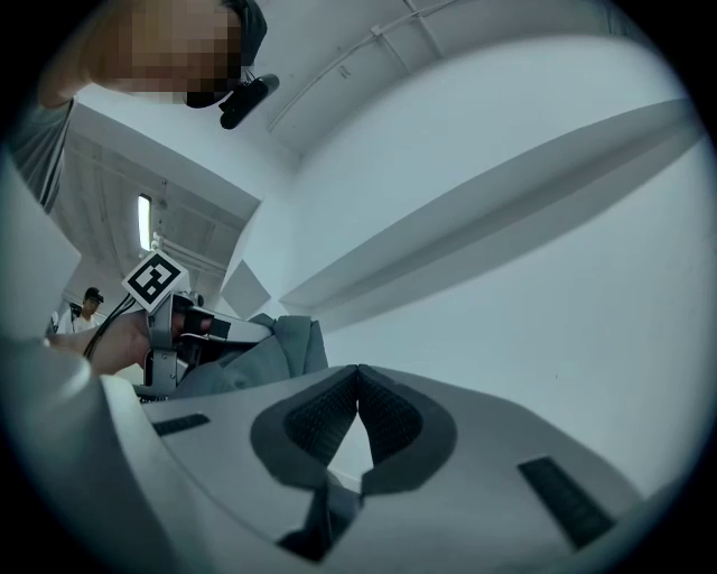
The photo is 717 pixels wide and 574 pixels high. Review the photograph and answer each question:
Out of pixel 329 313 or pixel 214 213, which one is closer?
pixel 329 313

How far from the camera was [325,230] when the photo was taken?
596 millimetres

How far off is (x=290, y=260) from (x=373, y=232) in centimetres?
44.0

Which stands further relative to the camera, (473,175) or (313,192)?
(313,192)

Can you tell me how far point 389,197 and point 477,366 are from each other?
19.01 inches

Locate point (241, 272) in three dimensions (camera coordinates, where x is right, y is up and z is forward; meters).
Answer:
(-0.523, 0.062, 0.663)

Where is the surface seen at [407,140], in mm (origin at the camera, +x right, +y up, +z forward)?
(171, 517, 476)

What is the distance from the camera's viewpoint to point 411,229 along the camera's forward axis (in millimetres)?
436

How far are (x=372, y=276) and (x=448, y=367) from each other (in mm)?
375

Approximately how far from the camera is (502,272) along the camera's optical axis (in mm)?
343

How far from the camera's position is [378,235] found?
44.2 cm

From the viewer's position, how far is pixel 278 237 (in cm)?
82.4

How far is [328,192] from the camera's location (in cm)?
69.3

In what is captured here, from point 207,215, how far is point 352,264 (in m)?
2.555

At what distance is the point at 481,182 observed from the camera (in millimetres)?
312

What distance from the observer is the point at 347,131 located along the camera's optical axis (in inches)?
35.82

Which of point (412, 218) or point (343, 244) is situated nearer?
point (412, 218)
